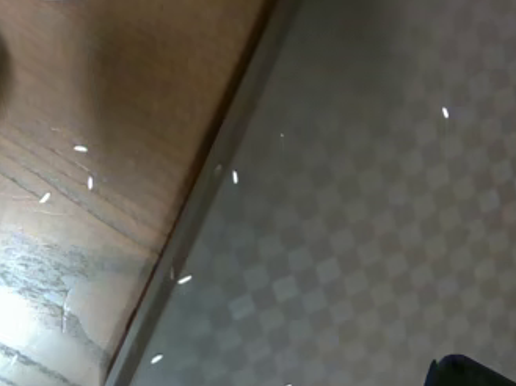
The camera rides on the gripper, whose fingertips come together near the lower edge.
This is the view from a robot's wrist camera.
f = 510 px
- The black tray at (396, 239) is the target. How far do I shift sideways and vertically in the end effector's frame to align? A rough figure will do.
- Right: 0.11 metres, down: 0.07 metres
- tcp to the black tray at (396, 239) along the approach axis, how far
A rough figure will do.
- Roughly 0.17 metres
